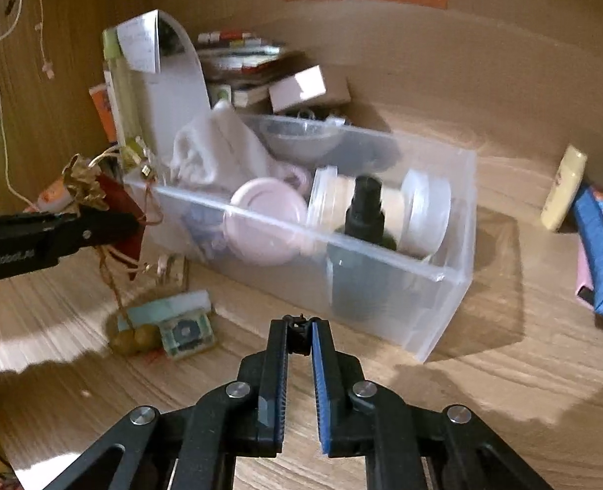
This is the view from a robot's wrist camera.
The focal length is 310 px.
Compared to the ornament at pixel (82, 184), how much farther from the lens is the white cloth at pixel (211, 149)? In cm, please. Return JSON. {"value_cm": 8.3}
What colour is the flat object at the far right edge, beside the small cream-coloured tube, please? It is mainly blue.
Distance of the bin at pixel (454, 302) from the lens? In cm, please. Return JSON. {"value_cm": 12.9}
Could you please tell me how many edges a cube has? Twelve edges
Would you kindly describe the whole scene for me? A clear plastic container holding a cloth, a dark bottle and several round items sits on a wooden surface. Assorted small items and a stack of things surround it, with a black robotic arm part at the left. A black two-fingered gripper reaches in from the bottom of the view.
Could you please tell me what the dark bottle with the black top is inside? A clear plastic container
